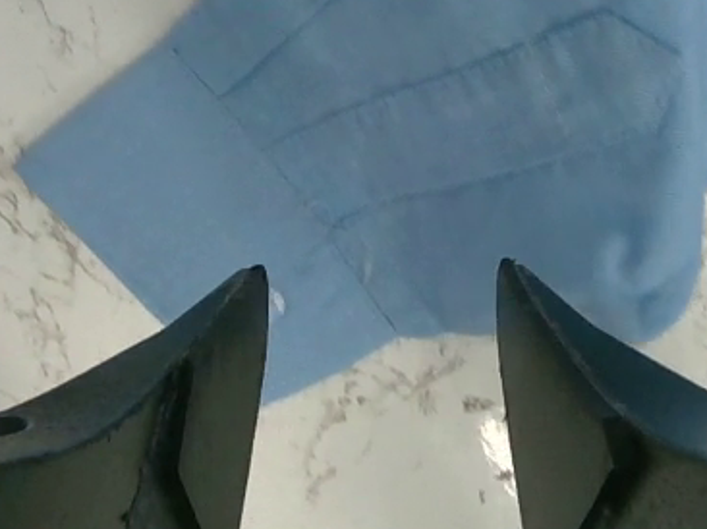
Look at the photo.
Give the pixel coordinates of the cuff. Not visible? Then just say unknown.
(199, 207)
